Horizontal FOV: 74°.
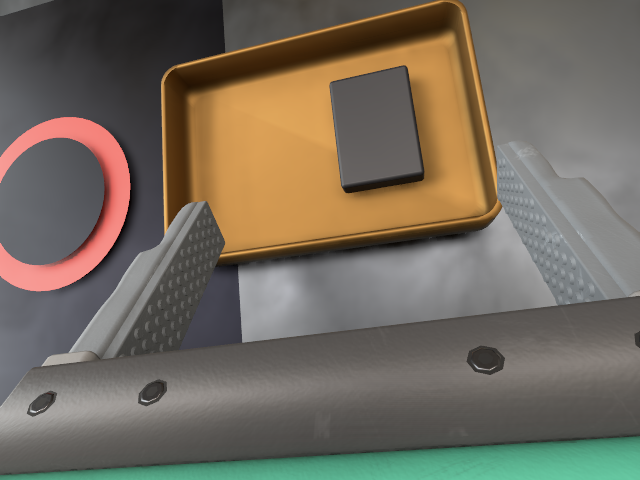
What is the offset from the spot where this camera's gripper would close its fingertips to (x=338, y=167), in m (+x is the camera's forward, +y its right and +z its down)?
(0.068, 0.000, -0.023)

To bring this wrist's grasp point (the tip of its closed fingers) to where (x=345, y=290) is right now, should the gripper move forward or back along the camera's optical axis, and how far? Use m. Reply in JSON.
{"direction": "forward", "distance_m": 0.058}

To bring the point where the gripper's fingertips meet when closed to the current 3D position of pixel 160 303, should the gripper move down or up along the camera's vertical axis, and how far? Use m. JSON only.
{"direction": "down", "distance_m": 0.032}

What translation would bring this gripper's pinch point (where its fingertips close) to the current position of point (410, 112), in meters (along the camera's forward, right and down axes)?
(0.050, 0.033, -0.046)

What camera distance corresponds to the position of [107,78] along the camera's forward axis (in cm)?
26.9

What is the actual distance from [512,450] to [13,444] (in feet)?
0.23

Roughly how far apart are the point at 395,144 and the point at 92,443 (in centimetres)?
17.3

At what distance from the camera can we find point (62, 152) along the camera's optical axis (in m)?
0.26

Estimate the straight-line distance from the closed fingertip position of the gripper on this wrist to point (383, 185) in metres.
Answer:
0.06

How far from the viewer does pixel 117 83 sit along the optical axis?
0.874 ft

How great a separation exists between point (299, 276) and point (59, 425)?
0.506 ft

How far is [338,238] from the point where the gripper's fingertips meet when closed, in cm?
4.1

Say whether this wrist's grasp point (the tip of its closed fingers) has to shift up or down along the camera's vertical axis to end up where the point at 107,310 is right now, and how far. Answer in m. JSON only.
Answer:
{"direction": "down", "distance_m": 0.034}

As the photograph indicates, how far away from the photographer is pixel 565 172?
197 millimetres

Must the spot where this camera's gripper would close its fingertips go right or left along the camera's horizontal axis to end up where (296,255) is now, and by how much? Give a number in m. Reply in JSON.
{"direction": "left", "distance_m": 0.022}

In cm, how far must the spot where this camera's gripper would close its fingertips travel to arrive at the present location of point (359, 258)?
6.5

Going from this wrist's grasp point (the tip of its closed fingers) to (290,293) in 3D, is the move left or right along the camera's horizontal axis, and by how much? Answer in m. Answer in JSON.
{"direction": "left", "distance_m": 0.025}

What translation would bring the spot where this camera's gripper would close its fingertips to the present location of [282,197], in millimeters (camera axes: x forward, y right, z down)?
(72, -30, -8)

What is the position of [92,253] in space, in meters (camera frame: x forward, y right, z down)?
(0.244, -0.132, 0.008)

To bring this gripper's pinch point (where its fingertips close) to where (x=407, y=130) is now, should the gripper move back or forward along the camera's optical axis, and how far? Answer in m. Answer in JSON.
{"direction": "forward", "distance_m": 0.049}
